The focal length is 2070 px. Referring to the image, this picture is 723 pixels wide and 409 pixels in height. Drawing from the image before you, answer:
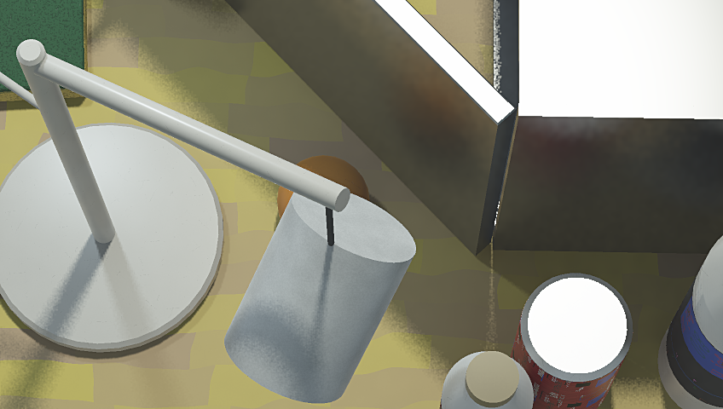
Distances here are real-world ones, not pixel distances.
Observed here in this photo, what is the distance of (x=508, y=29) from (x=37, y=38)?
1.034ft

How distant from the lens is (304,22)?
1285mm

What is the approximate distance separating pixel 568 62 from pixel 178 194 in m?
0.332

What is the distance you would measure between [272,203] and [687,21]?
0.346 meters

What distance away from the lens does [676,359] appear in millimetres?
1267

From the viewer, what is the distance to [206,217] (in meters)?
1.349

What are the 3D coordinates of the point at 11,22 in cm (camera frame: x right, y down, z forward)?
(-23.3, -12.1, 138.1)

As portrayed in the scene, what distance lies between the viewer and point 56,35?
137.8 cm

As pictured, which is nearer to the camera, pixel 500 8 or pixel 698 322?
pixel 698 322

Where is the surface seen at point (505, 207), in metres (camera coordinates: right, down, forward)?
(0.088, 0.002, 1.270)

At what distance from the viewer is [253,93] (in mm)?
1391

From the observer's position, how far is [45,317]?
52.32 inches

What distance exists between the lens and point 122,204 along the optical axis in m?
1.352

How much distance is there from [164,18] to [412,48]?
0.312 m

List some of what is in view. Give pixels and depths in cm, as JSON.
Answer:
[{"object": "can", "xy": [573, 341], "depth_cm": 121.2}]

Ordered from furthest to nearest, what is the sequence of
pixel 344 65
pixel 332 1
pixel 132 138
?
pixel 132 138 → pixel 344 65 → pixel 332 1

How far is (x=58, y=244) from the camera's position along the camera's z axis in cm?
134.4

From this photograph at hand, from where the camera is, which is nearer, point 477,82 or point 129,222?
point 477,82
